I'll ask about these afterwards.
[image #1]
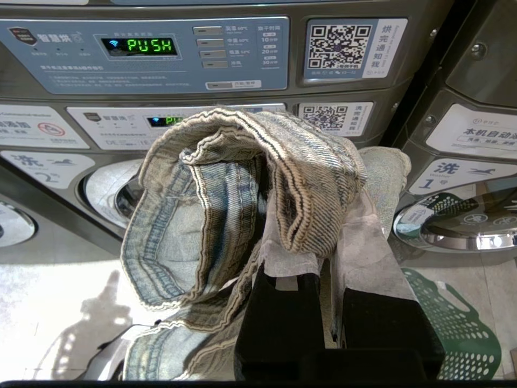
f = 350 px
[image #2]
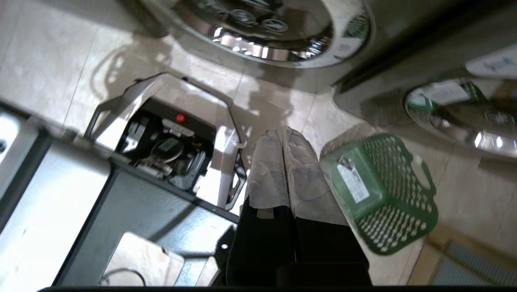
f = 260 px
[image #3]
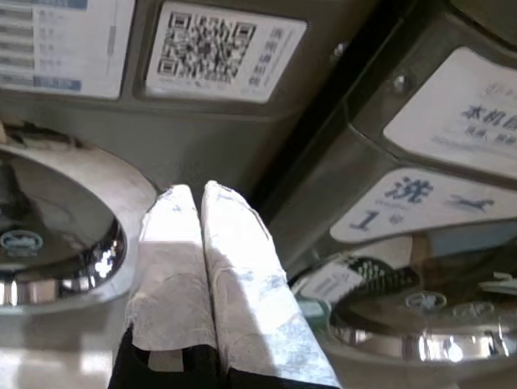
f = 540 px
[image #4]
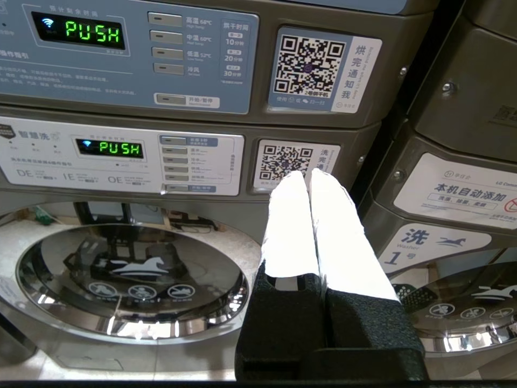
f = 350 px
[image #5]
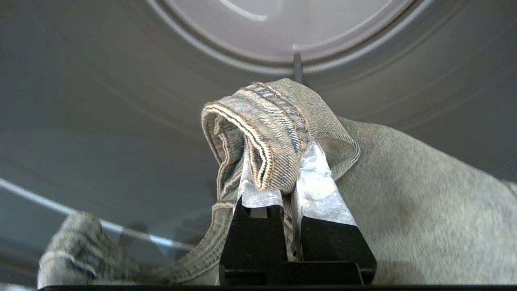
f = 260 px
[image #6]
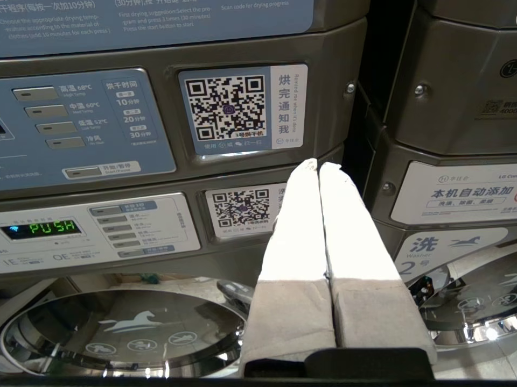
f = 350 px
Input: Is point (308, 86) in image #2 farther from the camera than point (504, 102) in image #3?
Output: Yes
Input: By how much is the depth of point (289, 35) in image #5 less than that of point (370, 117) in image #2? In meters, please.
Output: 0.513
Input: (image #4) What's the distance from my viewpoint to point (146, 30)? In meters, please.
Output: 0.305
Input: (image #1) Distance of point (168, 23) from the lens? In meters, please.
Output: 0.335
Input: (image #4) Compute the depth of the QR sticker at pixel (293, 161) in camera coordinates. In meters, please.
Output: 0.443
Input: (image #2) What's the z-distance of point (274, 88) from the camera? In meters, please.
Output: 1.155
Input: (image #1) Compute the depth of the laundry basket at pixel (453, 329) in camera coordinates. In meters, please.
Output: 1.094
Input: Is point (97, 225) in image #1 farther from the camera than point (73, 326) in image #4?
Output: Yes
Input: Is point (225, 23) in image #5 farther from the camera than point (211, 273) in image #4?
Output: No
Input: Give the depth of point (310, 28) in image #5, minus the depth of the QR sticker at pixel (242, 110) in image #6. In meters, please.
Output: 0.227
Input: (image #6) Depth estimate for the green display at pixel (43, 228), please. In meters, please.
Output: 0.384
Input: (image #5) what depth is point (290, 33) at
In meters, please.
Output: 0.556
